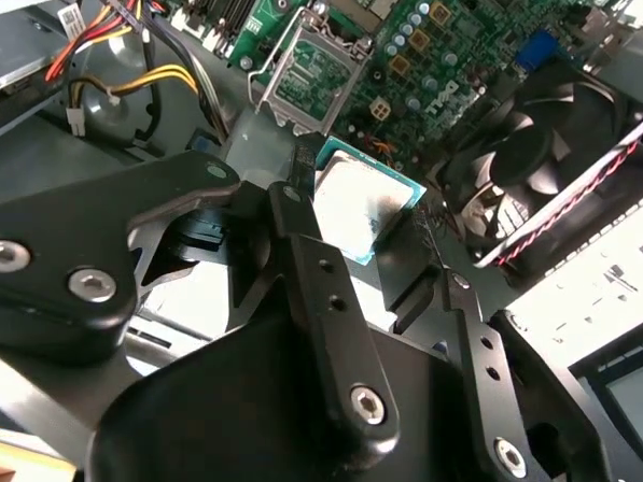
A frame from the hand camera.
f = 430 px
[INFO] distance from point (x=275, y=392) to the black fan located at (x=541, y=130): 19.8 centimetres
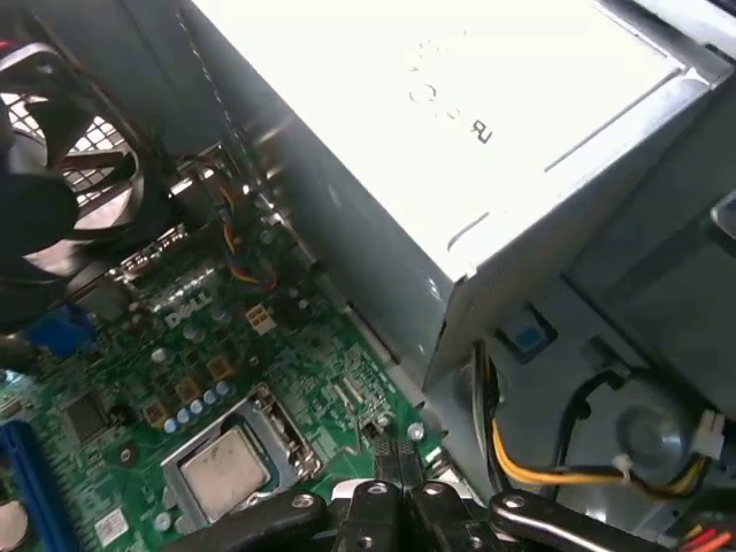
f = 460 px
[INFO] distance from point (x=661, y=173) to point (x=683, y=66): 5.8 centimetres
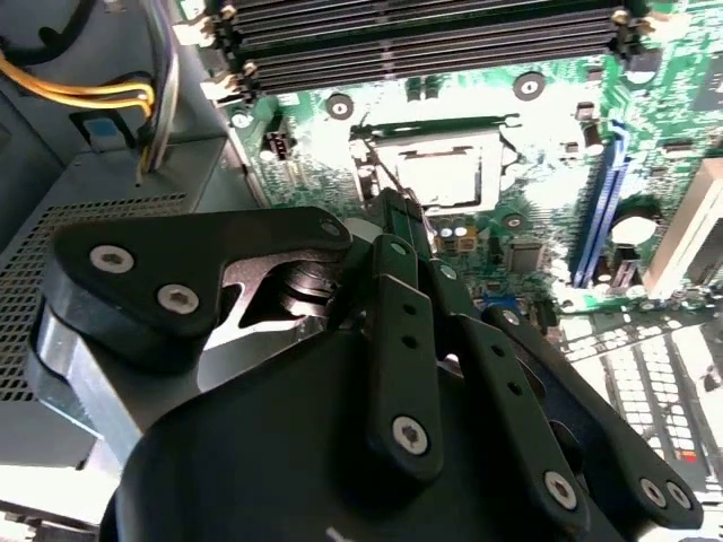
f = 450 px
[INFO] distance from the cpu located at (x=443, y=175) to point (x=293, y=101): 7.3 centimetres
